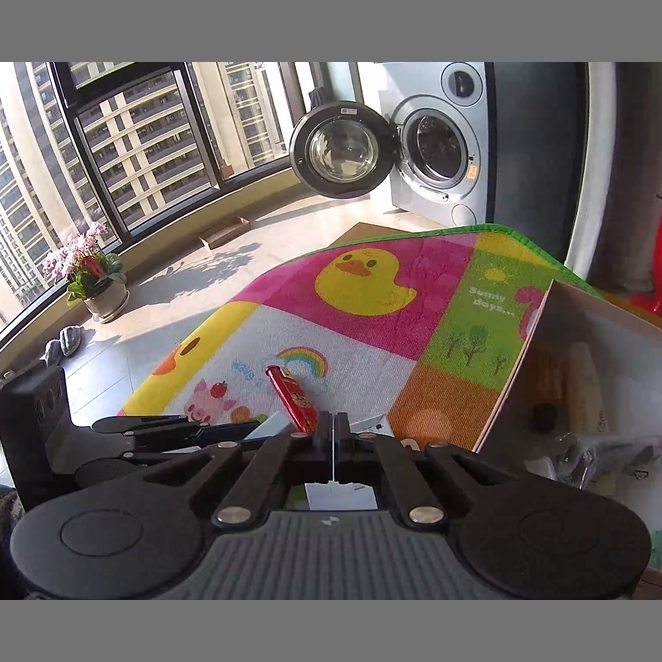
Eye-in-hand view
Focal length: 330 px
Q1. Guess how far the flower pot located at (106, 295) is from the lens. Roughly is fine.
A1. 1.4 m

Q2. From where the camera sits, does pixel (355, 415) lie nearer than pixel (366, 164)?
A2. yes

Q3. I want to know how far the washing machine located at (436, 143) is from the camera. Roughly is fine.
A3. 1.3 m

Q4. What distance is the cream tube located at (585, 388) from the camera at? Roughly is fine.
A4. 0.2 m

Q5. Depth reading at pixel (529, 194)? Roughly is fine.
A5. 1.0 m

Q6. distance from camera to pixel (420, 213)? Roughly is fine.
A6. 1.5 m

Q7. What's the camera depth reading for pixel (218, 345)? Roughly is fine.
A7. 0.3 m

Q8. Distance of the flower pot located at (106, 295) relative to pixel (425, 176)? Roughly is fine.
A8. 1.7 m

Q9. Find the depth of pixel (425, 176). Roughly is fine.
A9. 1.4 m

